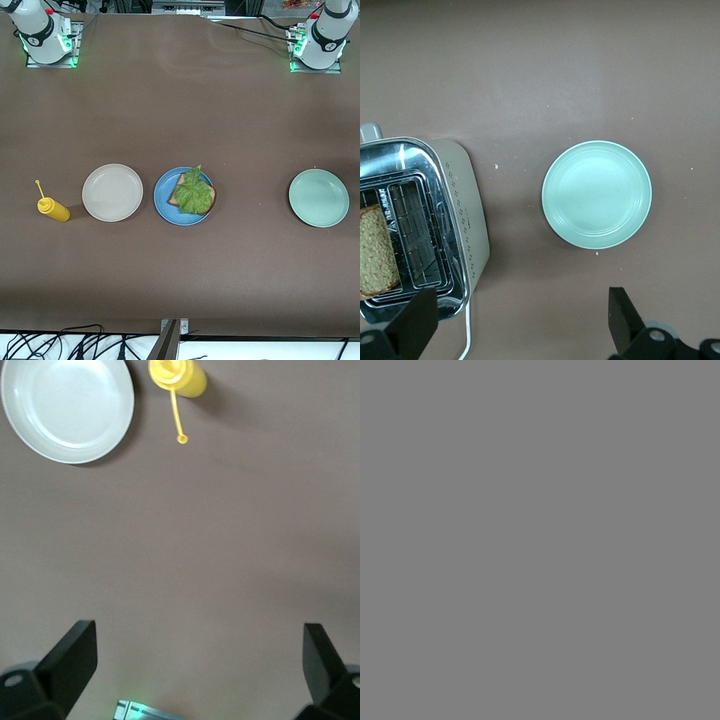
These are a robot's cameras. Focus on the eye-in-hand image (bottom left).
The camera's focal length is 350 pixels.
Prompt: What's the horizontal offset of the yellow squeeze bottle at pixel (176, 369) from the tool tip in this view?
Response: left 39 mm

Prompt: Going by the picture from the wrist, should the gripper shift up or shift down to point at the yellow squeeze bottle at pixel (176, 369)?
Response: up

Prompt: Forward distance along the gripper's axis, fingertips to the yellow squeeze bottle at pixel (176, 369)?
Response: approximately 229 mm

